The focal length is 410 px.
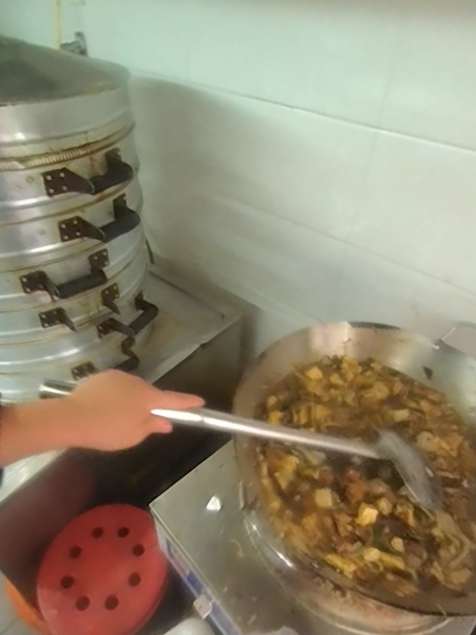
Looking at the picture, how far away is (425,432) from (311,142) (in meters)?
0.81

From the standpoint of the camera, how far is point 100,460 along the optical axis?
3.493ft

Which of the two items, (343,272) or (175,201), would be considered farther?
(175,201)

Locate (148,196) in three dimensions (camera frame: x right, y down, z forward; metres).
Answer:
(-0.343, -0.463, 1.568)

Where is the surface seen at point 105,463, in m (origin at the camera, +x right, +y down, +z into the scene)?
(-0.345, 0.381, 1.071)

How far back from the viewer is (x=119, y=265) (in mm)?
1018

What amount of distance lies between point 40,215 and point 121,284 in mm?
274

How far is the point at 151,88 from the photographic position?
1.25 m

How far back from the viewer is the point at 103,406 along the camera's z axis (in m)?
0.45

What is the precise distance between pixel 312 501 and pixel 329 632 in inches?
8.19

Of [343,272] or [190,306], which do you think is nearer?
[343,272]

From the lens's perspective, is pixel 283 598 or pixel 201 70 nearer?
pixel 283 598

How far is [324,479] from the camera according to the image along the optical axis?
2.012ft

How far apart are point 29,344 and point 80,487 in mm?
391

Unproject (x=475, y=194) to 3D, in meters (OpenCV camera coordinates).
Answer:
(0.515, -0.267, 0.888)

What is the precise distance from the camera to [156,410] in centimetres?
47.9

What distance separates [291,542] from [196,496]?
27.8cm

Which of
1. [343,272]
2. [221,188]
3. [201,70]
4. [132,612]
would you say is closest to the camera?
[132,612]

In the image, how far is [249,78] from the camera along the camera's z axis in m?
1.55

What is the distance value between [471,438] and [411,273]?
0.49m

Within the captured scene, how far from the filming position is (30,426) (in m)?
0.42

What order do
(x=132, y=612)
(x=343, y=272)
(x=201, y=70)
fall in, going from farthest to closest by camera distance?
(x=201, y=70) > (x=343, y=272) > (x=132, y=612)

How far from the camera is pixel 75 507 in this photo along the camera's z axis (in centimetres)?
106.2
